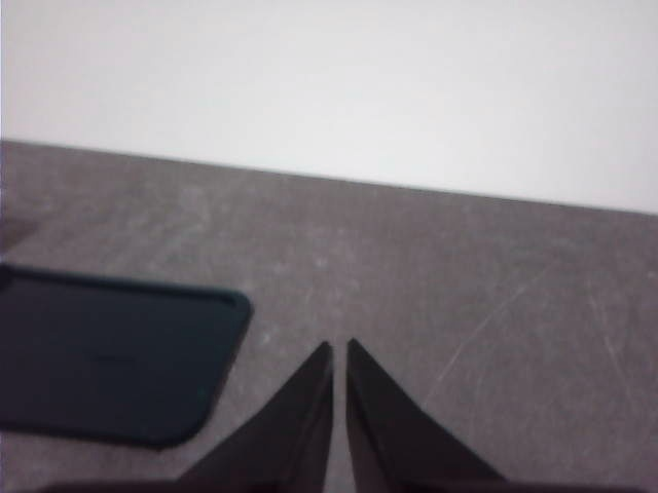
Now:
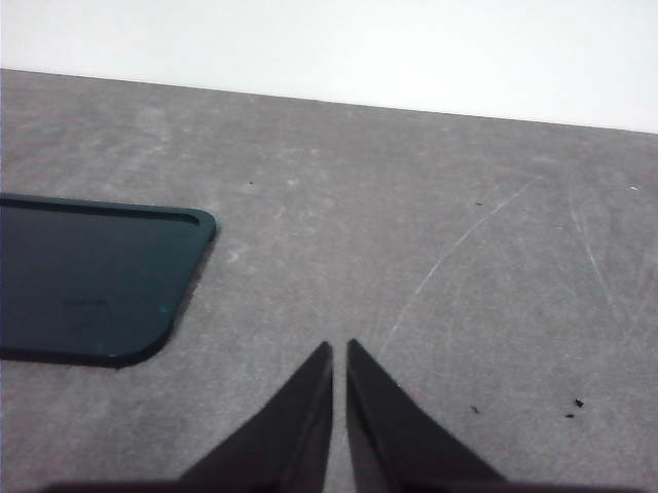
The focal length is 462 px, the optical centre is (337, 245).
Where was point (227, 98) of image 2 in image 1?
[261, 177]
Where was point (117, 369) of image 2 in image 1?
[158, 451]
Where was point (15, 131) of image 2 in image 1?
[70, 209]
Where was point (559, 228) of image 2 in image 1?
[578, 316]
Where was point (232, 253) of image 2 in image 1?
[265, 335]
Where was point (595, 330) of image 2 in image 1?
[614, 425]
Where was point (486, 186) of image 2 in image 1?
[506, 270]
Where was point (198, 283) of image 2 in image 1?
[233, 366]
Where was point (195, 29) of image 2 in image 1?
[236, 116]
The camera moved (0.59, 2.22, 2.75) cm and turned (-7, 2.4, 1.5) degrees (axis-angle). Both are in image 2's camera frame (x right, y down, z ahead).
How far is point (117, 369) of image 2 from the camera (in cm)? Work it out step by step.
In image 1: (158, 451)
Lens distortion: small
Corrected for the turn = (158, 451) rotated by (7, -2.4, -1.5) degrees = (149, 394)
Disparity in x = 149 - 117 = 32 px
Pixels from centre = 149 - 337 = -188 px
Depth = (focal length * move right - pixels from centre * move ahead) / disparity = (462 * 0.59 - (-188) * 2.75) / 32 = (272.58 - (-517)) / 32 = 789.58 / 32 = 24.7 cm
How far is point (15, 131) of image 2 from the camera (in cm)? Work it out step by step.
In image 1: (70, 209)
Lens distortion: small
Corrected for the turn = (70, 209) rotated by (7, -2.4, -1.5) degrees = (37, 157)
Disparity in y = 157 - 131 = 26 px
Pixels from centre = 157 - 245 = -88 px
Depth = (focal length * move down - pixels from centre * move ahead) / disparity = (462 * 2.22 - (-88) * 2.75) / 26 = (1025.64 - (-242)) / 26 = 1267.64 / 26 = 48.8 cm
